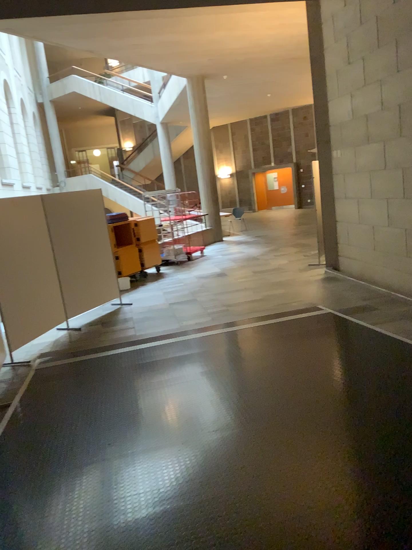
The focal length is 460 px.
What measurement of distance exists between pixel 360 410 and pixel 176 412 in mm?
1289

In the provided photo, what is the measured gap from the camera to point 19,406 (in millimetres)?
4086

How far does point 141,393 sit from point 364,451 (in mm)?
1910

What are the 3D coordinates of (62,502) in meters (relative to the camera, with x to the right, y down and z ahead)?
(-0.78, 1.23, 2.44)

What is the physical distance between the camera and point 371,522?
1997mm

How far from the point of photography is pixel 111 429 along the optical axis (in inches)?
127

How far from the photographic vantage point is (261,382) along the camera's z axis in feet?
12.1

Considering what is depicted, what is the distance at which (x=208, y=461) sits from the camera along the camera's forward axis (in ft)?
8.63

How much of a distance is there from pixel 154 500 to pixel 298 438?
934 mm

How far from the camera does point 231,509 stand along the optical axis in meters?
2.19

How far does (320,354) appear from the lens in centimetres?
418

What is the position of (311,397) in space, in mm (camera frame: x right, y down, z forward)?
(753, 895, 3287)

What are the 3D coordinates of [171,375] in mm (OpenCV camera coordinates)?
(-317, 924, 4105)

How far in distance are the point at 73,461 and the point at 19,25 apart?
119 inches

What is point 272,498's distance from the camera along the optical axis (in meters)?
2.22

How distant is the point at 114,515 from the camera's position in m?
2.27
